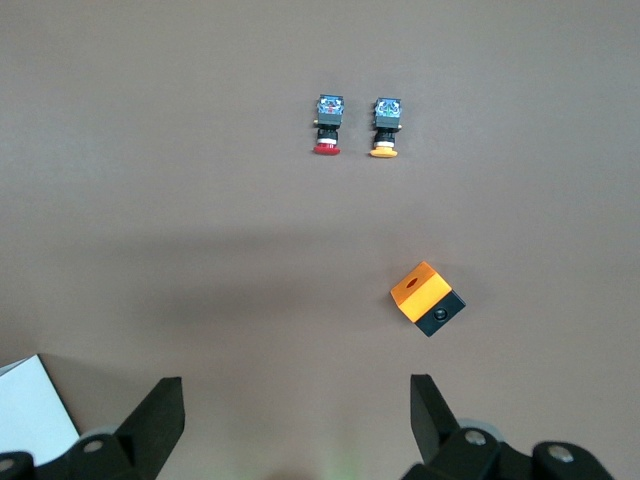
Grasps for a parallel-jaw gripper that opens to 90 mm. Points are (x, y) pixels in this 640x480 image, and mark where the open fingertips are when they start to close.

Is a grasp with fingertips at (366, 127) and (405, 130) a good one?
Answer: Yes

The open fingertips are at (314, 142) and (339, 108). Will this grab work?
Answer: No

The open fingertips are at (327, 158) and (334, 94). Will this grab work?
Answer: Yes

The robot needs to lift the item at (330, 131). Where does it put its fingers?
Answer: [[310, 124], [343, 127]]

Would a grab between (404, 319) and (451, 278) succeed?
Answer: Yes

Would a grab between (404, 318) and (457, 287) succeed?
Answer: Yes

